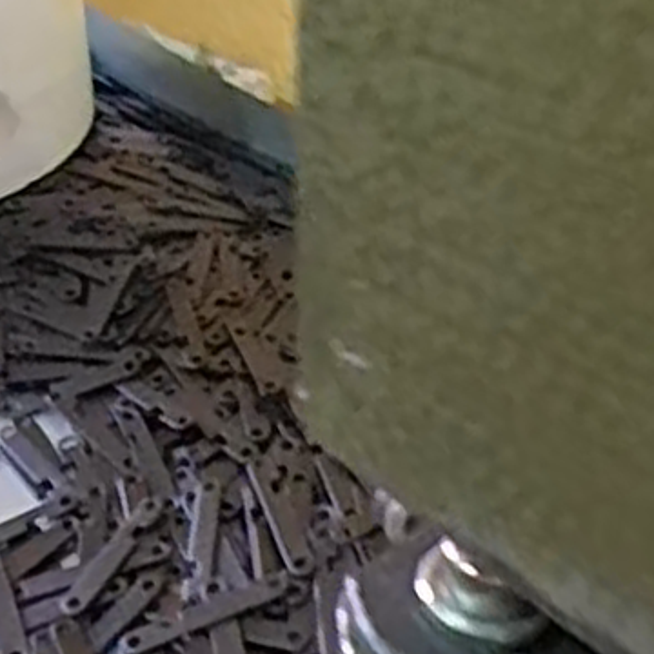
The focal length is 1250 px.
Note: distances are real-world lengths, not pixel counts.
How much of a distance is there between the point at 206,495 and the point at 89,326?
10.4 centimetres

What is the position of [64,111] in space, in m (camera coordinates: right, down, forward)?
(-0.119, -0.098, 0.559)

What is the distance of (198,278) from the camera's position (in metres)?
0.502

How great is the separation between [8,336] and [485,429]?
417 mm

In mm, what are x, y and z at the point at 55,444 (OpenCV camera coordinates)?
(-97, 42, 440)

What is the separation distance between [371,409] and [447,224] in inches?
0.80

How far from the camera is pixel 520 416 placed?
0.275ft

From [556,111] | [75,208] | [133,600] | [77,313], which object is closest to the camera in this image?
[556,111]

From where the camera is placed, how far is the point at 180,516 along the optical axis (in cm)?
40.9

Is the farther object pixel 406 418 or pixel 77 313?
pixel 77 313

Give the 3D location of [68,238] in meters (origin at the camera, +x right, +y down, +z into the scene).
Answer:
(-0.111, -0.038, 0.531)

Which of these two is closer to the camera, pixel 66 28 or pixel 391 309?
pixel 391 309

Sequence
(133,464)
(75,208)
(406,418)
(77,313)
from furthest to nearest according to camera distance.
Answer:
(75,208)
(77,313)
(133,464)
(406,418)

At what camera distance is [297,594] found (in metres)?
0.380

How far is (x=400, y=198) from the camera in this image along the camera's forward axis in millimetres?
82

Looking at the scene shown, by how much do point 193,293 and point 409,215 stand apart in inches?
16.35

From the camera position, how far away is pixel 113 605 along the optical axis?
14.89 inches

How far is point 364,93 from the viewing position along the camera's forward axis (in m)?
0.080

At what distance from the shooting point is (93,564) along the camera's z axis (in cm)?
39.2

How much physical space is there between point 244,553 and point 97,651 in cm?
5.4

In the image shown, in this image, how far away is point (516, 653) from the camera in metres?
0.122

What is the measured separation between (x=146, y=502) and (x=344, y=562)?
7.1 centimetres

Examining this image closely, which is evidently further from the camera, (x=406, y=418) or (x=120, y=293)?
(x=120, y=293)
